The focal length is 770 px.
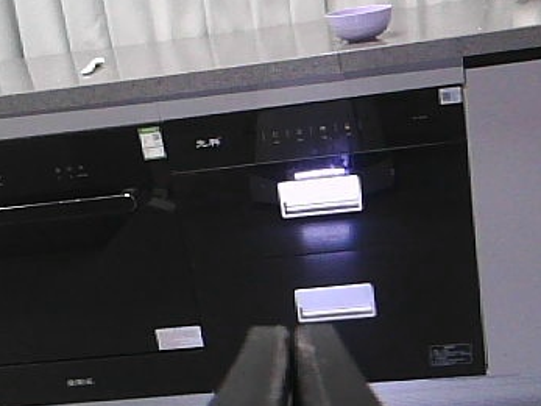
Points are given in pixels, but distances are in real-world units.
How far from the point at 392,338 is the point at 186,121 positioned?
0.601m

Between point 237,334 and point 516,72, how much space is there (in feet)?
2.494

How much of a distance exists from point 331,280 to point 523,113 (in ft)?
1.601

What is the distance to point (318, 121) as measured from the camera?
1.418m

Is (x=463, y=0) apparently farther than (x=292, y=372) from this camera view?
Yes

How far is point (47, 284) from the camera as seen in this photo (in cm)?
163.8

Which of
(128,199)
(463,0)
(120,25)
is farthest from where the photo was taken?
(120,25)

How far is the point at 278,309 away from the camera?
5.206 feet

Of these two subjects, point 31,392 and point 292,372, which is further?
point 31,392

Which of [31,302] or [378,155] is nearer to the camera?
[378,155]

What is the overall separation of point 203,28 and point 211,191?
2.214 ft

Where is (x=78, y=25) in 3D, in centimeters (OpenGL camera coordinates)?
(-51.3, 47.5, -208.4)

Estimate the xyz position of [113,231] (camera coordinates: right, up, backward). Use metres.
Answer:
(-0.319, -0.058, -1.576)

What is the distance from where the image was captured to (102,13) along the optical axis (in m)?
2.078

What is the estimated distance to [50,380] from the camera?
1.728 metres

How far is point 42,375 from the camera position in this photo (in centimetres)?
172.5

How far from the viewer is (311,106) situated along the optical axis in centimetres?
141.2

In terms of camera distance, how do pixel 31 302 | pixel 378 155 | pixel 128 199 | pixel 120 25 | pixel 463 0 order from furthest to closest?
1. pixel 120 25
2. pixel 463 0
3. pixel 31 302
4. pixel 128 199
5. pixel 378 155

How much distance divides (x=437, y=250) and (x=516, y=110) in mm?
308

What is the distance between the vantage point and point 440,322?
153.7 cm

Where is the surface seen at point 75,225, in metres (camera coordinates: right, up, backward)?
(-0.394, -0.046, -1.578)

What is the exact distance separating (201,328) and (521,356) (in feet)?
2.138

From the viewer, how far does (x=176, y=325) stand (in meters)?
1.644
